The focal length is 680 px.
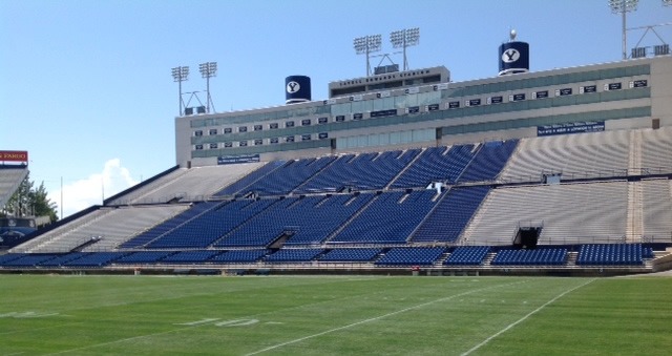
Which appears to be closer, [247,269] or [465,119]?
[247,269]

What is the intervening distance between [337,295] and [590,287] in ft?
40.9

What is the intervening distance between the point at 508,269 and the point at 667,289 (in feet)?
57.4

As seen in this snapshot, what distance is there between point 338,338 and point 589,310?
966 centimetres

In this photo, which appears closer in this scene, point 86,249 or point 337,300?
point 337,300

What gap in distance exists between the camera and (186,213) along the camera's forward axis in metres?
76.2

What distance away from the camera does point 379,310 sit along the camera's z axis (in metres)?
24.5

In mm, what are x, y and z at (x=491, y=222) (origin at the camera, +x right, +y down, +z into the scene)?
(13039, 3688, 56969)

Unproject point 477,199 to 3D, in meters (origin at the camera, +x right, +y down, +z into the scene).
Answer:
(12.87, 1.91, 62.09)

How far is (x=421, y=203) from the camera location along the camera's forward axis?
64.0m

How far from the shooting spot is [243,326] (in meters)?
21.2

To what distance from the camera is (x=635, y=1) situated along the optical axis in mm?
68938

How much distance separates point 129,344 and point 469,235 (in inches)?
1608

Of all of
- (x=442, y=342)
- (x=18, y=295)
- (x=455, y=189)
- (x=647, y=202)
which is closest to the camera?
(x=442, y=342)

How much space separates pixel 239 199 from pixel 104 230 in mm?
15553

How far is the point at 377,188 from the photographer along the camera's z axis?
233 ft

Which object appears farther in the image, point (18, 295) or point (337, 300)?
point (18, 295)

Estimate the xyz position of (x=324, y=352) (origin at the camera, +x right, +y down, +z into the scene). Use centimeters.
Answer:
(-27, 419, 1638)

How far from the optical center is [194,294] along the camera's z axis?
34.1m

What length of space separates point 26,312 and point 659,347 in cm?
2330

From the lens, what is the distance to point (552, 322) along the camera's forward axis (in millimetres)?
19875

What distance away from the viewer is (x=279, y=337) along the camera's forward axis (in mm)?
18766

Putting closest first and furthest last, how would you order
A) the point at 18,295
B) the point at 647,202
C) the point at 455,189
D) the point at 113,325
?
the point at 113,325 → the point at 18,295 → the point at 647,202 → the point at 455,189
